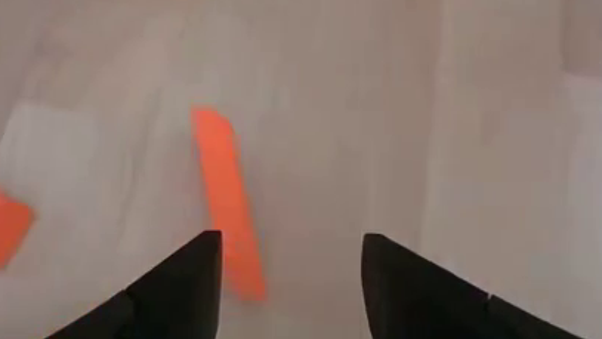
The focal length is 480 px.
Depth estimate for point (305,283), please. Tell me briefly. -> Roughly 15.1 cm from the viewpoint.
Point (154,142) to point (380,308), how far? Tell me briefly. -> About 9.8 cm.
quick check: point (241,296) or point (391,332) closer to cam? Answer in a sentence. -> That would be point (391,332).
Which has more distance from the camera: point (354,316) or point (380,308)? Tell me briefly. -> Looks like point (354,316).
What's the distance to point (243,107) from the camera position? Tell me briefly. -> Approximately 16.9 cm.
What depth does the camera see point (154,142) at? Tell me briefly. -> Around 15.9 cm.
